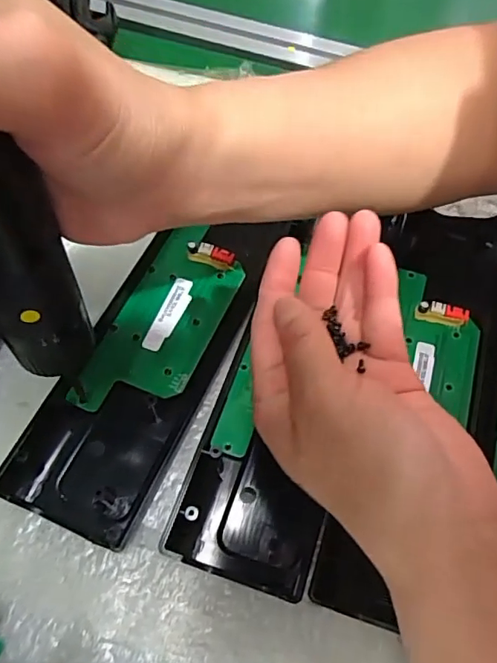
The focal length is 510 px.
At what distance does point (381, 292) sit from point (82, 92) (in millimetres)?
130

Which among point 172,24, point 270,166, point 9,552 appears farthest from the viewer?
point 172,24

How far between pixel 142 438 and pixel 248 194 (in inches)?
5.48

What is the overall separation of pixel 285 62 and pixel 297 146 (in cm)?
28.2

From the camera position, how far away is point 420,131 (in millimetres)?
219

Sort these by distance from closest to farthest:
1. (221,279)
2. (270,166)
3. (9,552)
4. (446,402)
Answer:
(270,166), (9,552), (446,402), (221,279)

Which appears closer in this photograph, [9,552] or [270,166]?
[270,166]

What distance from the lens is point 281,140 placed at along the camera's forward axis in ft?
0.617

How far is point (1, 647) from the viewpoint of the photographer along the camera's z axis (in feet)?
0.720

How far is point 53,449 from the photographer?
25.9 cm

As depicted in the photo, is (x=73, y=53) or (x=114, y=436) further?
(x=114, y=436)

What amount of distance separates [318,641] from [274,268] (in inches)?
6.56

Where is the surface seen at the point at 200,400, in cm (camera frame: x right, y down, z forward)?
(-2.6, 3.8, 27.8)

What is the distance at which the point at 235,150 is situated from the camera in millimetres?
176

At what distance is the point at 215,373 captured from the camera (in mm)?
284

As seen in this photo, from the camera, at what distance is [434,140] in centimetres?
22.5

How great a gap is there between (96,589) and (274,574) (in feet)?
0.273

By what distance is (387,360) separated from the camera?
0.670 feet

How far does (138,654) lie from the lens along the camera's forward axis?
0.219 metres

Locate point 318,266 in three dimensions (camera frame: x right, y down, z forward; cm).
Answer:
(3.0, -2.7, 21.4)

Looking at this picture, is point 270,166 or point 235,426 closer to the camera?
point 270,166

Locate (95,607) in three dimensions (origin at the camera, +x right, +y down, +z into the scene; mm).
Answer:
(-70, 127, 227)

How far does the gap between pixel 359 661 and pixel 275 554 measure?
0.188ft
